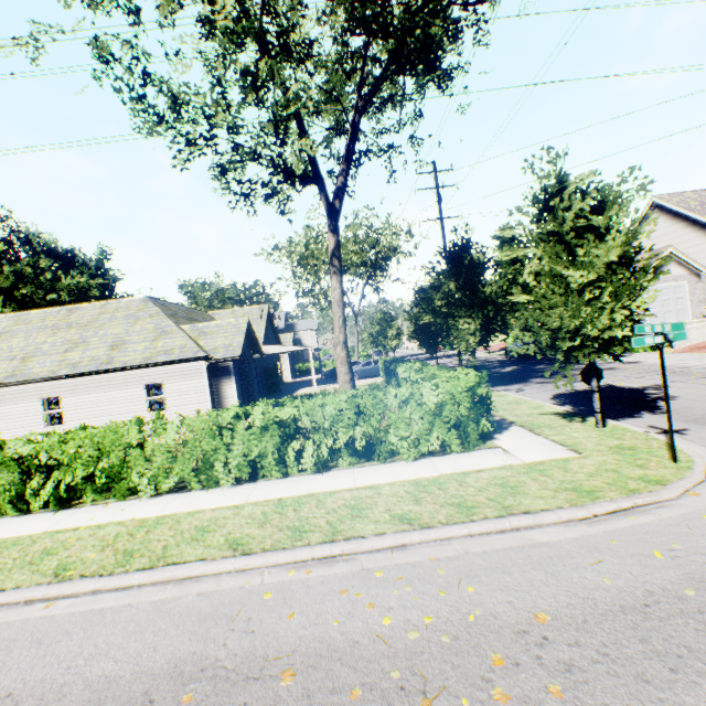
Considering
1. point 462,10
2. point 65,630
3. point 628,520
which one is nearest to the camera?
point 65,630

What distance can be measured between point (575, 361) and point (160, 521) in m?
9.54

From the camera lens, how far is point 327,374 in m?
33.9

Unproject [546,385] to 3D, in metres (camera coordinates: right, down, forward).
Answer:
(8.76, 1.47, 15.98)

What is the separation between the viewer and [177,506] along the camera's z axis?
7.35 m

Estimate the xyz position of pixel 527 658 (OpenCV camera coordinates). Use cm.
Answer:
(153, 266, 308)

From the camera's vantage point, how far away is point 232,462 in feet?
26.7

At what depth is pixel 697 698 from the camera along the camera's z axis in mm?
2584

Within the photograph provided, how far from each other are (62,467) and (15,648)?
200 inches

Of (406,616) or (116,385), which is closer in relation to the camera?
(406,616)

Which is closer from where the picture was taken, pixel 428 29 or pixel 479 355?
pixel 428 29

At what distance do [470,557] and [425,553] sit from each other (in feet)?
1.93

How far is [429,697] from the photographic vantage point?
2.85 m

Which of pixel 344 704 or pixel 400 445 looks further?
pixel 400 445

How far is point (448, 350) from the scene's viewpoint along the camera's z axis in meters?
63.3

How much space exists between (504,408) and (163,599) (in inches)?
426

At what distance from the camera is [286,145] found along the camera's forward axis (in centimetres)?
1360

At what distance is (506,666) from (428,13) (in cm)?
1957

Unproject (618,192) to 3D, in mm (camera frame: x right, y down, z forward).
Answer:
(6112, -3698, 8133)

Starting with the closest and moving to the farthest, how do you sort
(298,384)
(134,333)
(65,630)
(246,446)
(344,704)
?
1. (344,704)
2. (65,630)
3. (246,446)
4. (134,333)
5. (298,384)

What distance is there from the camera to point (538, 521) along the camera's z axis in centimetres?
507

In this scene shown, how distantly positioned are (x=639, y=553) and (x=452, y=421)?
13.8 feet

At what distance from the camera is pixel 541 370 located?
834 inches
